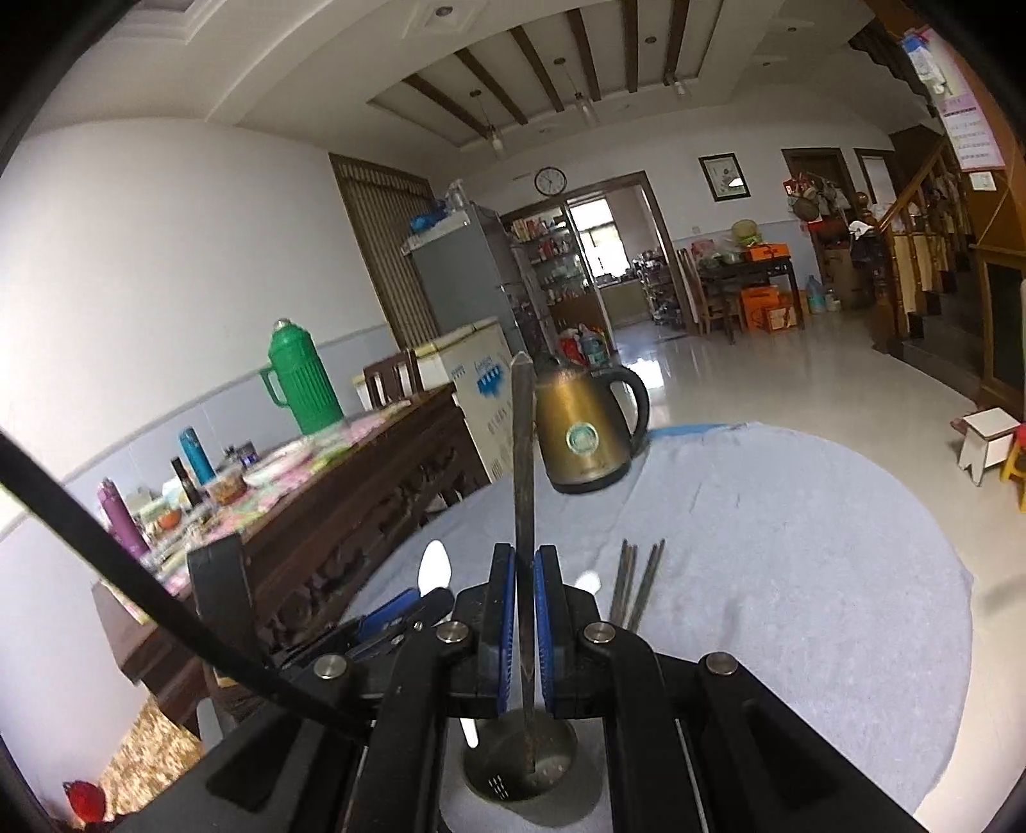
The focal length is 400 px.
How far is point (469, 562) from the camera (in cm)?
60.3
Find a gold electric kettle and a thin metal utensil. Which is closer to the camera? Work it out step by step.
Gold electric kettle: pixel (585, 441), depth: about 64.1 cm
Thin metal utensil: pixel (657, 550), depth: about 47.6 cm
Compare the depths: 47.6 < 64.1
Closer to the camera: thin metal utensil
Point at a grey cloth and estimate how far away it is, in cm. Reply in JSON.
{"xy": [803, 562], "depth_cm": 35.0}
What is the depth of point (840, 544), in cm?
34.0
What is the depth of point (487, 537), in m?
0.654
